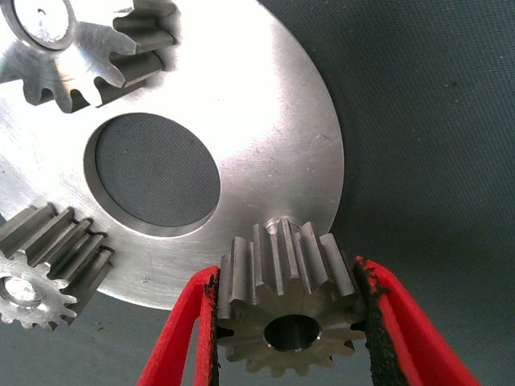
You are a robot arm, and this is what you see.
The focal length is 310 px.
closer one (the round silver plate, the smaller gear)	The smaller gear
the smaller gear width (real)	3.8 centimetres
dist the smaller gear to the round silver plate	5.8 centimetres
